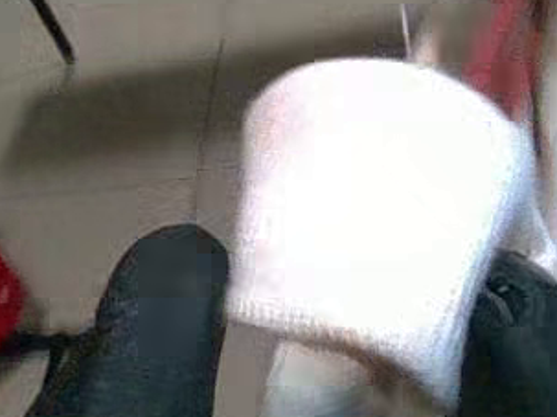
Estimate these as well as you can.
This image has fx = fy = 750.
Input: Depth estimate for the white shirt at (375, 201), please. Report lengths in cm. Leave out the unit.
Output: 8.1
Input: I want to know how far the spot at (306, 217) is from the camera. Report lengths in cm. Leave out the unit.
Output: 8.2
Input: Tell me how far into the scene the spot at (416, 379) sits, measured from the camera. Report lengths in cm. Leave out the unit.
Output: 7.5
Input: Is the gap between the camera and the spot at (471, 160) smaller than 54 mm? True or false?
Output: False.
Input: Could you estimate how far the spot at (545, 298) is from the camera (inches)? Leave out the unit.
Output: 2.9
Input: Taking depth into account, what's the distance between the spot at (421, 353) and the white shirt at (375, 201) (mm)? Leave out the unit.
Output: 17
